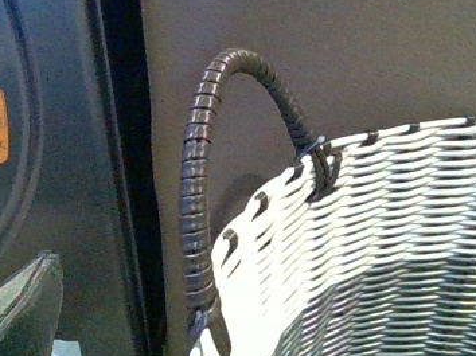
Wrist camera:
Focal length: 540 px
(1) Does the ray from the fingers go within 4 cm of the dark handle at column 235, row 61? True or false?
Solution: True.
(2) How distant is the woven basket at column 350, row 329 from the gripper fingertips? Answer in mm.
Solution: approx 360 mm
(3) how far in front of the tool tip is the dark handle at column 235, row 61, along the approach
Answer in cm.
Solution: Still 15.0 cm.
